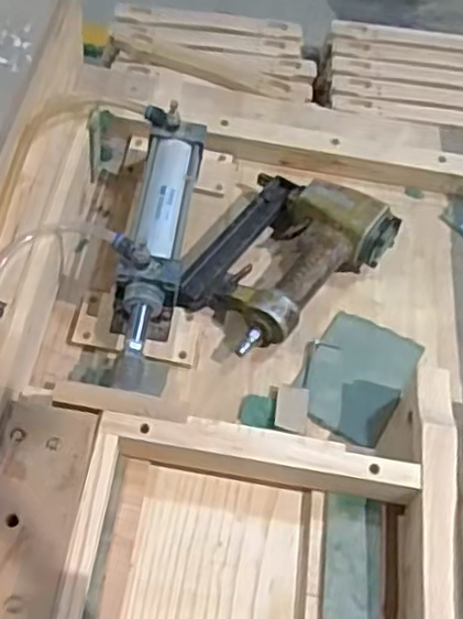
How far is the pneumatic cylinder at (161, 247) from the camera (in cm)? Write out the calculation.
Opposite edges: (172, 103), (125, 390)
Real size ≈ 29.2 cm
Apparent size = √((172 − 125)² + (390 − 103)²) = 291 px
Focal length ≈ 710 px
Distance from the camera = focal length × real size ÷ apparent size = 710 × 29.2 ÷ 291 = 71.2 cm
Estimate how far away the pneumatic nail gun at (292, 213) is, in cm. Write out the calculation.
Opposite edges: (365, 194), (238, 355)
Real size ≈ 21.4 cm
Apparent size = √((365 − 238)² + (355 − 194)²) = 205 px
Distance from the camera = focal length × real size ÷ apparent size = 710 × 21.4 ÷ 205 = 74.1 cm
